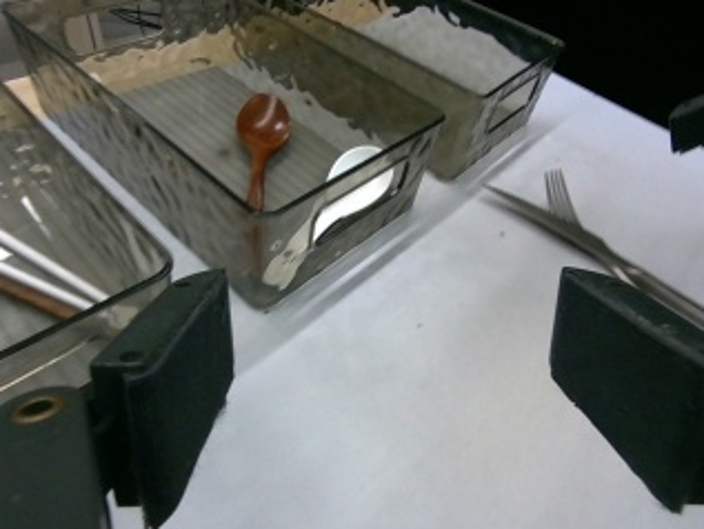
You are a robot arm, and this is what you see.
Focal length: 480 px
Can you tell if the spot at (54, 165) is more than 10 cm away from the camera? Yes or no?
Yes
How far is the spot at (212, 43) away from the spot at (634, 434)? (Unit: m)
0.453 m
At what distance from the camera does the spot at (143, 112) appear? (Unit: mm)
380 mm
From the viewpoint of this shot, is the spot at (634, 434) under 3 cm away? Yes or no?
No
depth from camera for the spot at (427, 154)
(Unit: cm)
31.3 cm
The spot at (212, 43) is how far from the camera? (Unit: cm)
43.1 cm
